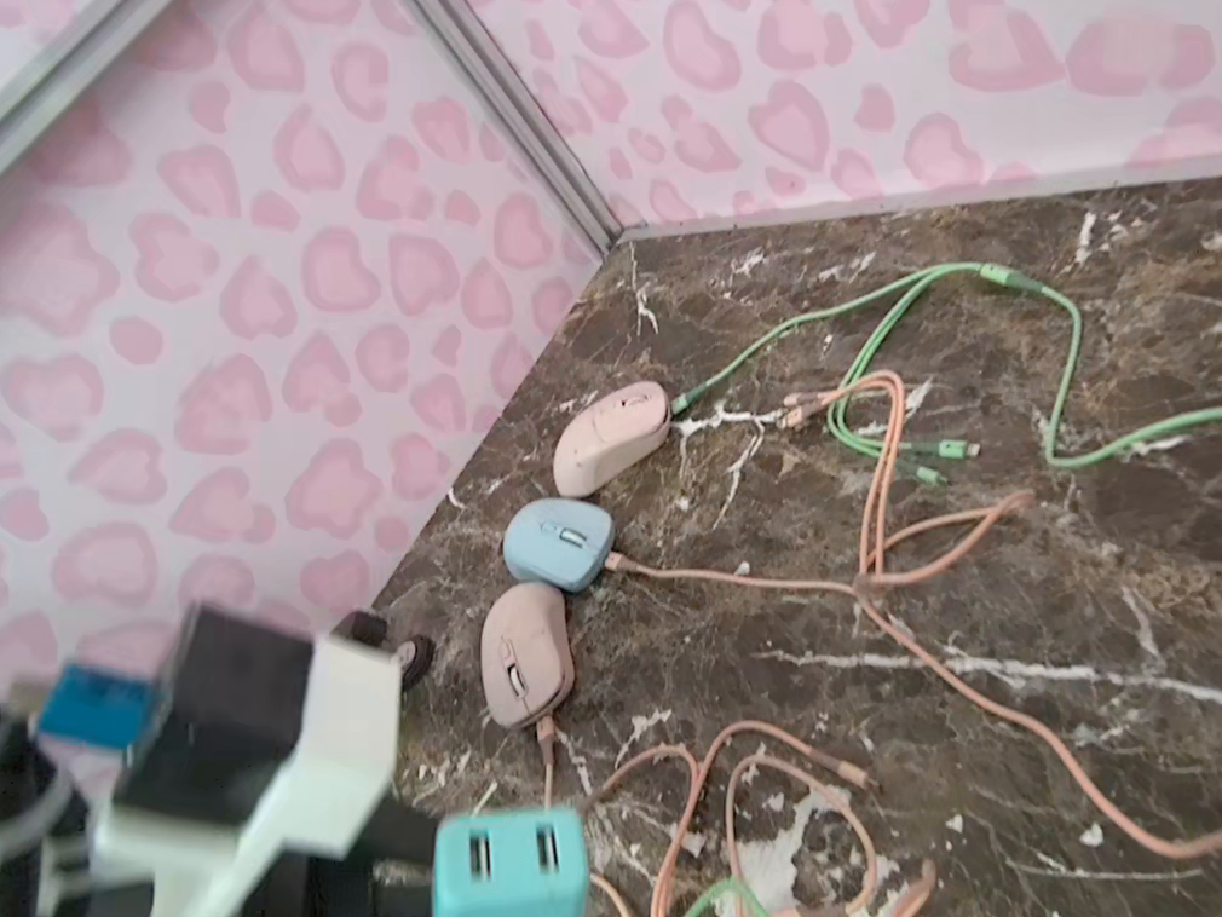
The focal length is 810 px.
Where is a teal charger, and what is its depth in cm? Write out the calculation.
Location: (512, 858)
Edges: (433, 885), (586, 889)
Apparent span = √((586 − 433)² + (889 − 885)²) = 153 px
Physical span ≈ 4.0 cm
Depth = focal length × physical span / apparent span = 810 × 4.0 / 153 = 21.2 cm
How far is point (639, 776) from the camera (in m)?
0.45
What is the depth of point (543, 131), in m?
0.81
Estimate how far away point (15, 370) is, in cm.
60.0
